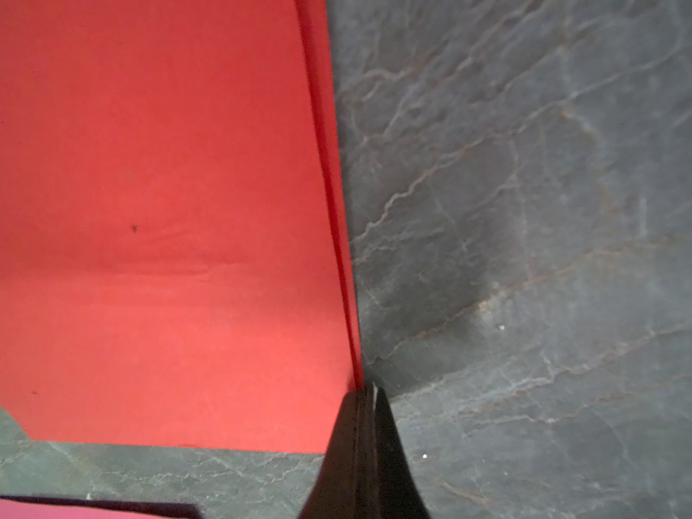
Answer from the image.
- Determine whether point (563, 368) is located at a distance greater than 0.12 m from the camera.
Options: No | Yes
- No
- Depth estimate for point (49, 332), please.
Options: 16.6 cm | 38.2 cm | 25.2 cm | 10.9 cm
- 10.9 cm
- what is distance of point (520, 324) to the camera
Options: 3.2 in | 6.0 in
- 3.2 in
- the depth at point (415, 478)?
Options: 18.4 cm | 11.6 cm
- 11.6 cm
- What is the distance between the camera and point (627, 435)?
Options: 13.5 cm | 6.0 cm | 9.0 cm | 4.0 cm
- 9.0 cm
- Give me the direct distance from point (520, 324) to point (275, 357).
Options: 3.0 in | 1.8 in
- 3.0 in
